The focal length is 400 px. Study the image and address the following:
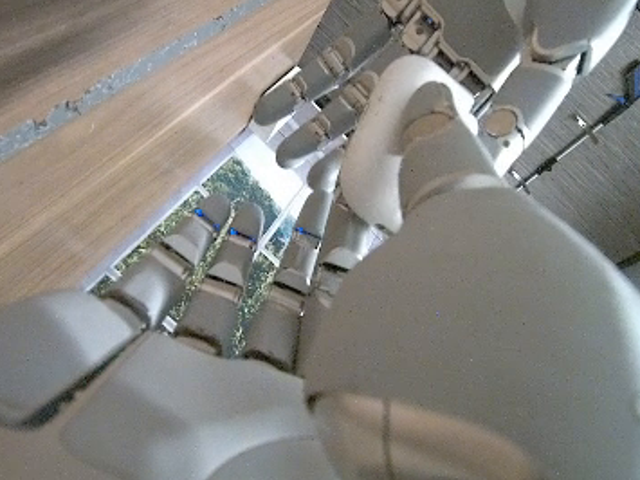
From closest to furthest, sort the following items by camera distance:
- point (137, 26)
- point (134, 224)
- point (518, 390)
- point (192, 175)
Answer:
point (518, 390) < point (137, 26) < point (134, 224) < point (192, 175)

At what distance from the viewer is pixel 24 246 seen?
11.72 inches

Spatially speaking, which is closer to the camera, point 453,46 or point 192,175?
point 453,46

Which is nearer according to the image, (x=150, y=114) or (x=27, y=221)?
(x=27, y=221)

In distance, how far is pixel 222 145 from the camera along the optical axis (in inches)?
26.55

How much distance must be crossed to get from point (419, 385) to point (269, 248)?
0.621m

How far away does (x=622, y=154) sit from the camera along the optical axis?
173.4 centimetres

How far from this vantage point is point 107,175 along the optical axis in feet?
1.157

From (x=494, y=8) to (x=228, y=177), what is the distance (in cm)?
51.5

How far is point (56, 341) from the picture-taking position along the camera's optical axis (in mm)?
66

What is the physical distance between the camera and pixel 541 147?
181.9 centimetres

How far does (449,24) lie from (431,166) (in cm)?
16.4

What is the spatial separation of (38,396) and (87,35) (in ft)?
0.758

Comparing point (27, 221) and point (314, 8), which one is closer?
point (27, 221)

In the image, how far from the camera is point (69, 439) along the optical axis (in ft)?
0.176

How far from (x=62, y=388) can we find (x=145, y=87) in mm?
310

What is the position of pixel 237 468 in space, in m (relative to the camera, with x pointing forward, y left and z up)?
(0.057, 0.013, -0.032)

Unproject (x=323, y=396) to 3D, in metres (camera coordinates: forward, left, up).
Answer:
(0.060, 0.000, -0.022)

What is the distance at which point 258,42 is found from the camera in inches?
19.89

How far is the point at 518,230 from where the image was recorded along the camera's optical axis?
64 mm

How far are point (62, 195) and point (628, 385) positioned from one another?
353 millimetres

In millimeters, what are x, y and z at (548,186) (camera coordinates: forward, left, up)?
(1898, -1014, 212)

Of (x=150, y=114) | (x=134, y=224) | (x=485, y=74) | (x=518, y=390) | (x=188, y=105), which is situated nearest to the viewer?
(x=518, y=390)
